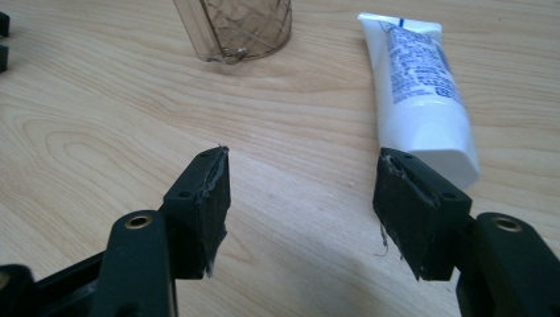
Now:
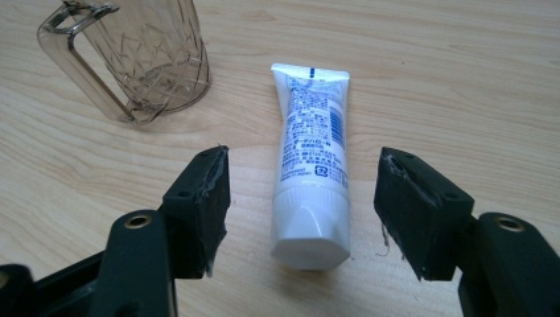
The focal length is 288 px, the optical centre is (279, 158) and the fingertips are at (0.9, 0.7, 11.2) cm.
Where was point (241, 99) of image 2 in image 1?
[323, 50]
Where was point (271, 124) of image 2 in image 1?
[358, 72]
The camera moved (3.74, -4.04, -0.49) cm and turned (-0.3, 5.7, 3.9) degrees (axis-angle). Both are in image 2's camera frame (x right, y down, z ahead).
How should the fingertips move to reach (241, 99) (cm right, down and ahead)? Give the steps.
In image 1: (323, 50)
Lens distortion: small
Corrected for the turn = (323, 50) rotated by (0.3, -5.7, -3.9) degrees = (287, 47)
Disparity in y = 47 − 99 = -52 px
Pixels from centre = 47 − 158 = -111 px
Depth = (focal length × move down − pixels from centre × move ahead) / disparity = (288 × (-4.04) − (-111) × (-0.49)) / (-52) = (-1163.52 − 54.39) / (-52) = -1217.91 / (-52) = 23.4 cm
Right of the camera = (x − centre x) × depth / focal length = (241 − 279) × 23.4 / 288 = -3.1 cm
Down from the camera = (y − centre y) × depth / focal length = (99 − 158) × 23.4 / 288 = -4.8 cm
From the fingertips = (right, down, depth) − fingertips = (-3.1, -4.8, 23.4) − (0.9, 0.7, 11.2) = (-4.0, -5.5, 12.2) cm
Would closing now pinch that exact spot? no
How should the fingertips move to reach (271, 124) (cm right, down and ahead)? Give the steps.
In image 1: (358, 72)
Lens distortion: small
Corrected for the turn = (358, 72) rotated by (0.3, -5.7, -3.9) degrees = (322, 68)
Disparity in y = 68 − 124 = -56 px
Pixels from centre = 68 − 158 = -90 px
Depth = (focal length × move down − pixels from centre × move ahead) / disparity = (288 × (-4.04) − (-90) × (-0.49)) / (-56) = (-1163.52 − 44.1) / (-56) = -1207.62 / (-56) = 21.6 cm
Right of the camera = (x − centre x) × depth / focal length = (271 − 279) × 21.6 / 288 = -0.6 cm
Down from the camera = (y − centre y) × depth / focal length = (124 − 158) × 21.6 / 288 = -2.6 cm
From the fingertips = (right, down, depth) − fingertips = (-0.6, -2.6, 21.6) − (0.9, 0.7, 11.2) = (-1.5, -3.3, 10.4) cm
Would closing now pinch that exact spot? no
